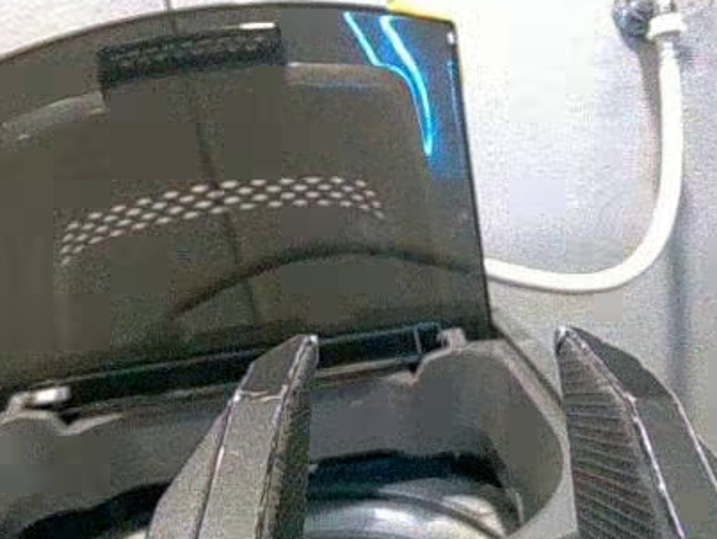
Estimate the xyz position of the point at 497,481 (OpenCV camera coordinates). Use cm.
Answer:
(10.4, 16.0, 55.3)

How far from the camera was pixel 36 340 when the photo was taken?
0.591 m

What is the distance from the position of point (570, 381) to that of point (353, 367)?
47.7cm

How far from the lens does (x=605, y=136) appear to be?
761 mm

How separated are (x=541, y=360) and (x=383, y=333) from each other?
13.0cm

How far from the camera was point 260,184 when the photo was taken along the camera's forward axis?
1.871 feet

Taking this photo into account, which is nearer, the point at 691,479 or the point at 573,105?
the point at 691,479

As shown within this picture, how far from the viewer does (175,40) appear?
54.9 cm

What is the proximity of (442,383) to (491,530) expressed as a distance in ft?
0.366

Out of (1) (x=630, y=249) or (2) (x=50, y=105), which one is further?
(1) (x=630, y=249)

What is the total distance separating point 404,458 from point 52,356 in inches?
11.73

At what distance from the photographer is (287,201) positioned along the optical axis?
573 mm

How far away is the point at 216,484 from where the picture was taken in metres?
0.078

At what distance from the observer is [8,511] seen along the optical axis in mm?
558

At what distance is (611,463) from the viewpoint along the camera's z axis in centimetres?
8.5

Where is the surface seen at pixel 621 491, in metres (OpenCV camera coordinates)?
(0.029, 0.025, 0.082)

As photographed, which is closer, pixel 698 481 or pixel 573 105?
pixel 698 481
